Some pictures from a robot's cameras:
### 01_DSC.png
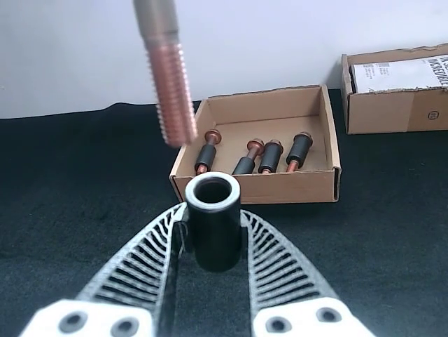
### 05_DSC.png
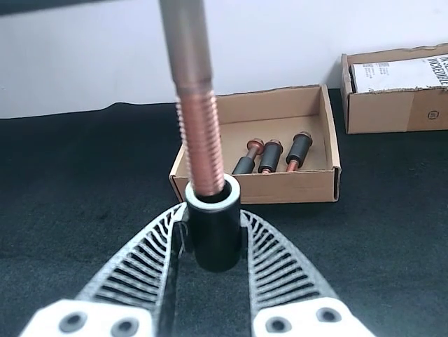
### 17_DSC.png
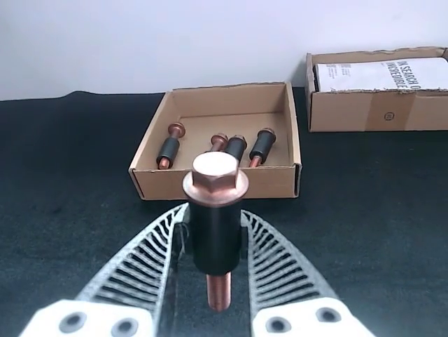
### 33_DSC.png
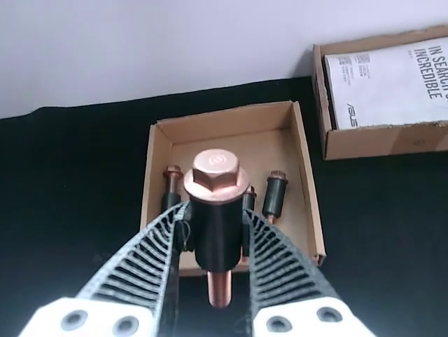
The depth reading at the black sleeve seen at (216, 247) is 121mm.
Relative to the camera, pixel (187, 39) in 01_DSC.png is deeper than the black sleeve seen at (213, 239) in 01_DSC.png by 324mm.
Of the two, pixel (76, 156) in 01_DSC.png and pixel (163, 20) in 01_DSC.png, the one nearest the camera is pixel (163, 20) in 01_DSC.png.
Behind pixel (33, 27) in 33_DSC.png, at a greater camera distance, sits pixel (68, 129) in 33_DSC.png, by 92mm.
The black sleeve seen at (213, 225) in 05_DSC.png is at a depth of 113mm.
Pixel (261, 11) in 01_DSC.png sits 403mm from the camera.
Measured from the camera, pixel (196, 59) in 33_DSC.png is 363mm away.
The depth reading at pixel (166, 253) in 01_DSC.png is 104mm.
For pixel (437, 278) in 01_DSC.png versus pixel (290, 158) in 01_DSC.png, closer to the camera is pixel (437, 278) in 01_DSC.png.
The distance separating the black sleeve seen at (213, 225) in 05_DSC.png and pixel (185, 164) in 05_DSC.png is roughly 214mm.
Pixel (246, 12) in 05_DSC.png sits 407mm from the camera.
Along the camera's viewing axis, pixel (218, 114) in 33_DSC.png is 334mm out.
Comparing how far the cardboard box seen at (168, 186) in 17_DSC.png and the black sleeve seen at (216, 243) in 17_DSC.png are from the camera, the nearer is the black sleeve.
